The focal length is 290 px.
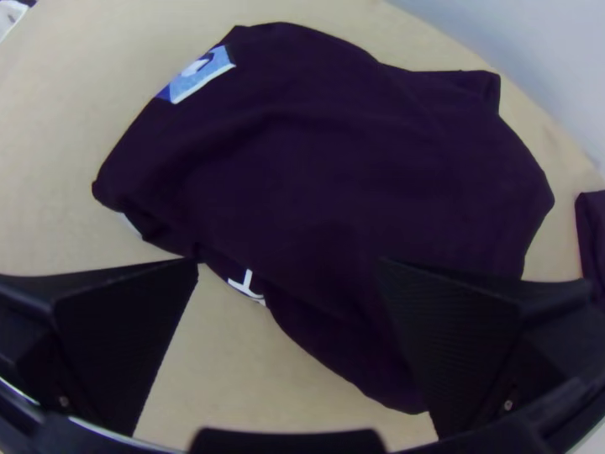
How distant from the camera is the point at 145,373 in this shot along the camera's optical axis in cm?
7.0

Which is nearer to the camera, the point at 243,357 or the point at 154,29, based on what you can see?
the point at 243,357

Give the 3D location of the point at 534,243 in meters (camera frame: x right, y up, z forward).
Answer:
(0.240, -0.026, 0.227)

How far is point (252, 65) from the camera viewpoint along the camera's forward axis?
162 millimetres

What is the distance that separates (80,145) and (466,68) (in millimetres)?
423

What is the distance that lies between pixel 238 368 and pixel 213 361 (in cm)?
1.9

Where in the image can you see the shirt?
[322,169]

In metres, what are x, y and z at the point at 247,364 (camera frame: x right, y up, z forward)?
(-0.039, -0.101, 0.192)

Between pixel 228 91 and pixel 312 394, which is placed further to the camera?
pixel 312 394

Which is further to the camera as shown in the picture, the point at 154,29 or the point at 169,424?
the point at 154,29

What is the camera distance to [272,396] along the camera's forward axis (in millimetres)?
189

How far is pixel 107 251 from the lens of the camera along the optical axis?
0.195 meters

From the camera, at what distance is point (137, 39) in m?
0.230

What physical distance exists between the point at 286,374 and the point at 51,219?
245 millimetres

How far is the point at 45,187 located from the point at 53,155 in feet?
0.114

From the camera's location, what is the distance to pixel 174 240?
0.190m

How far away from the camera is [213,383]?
0.187m

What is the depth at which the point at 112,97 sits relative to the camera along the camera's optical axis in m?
0.216
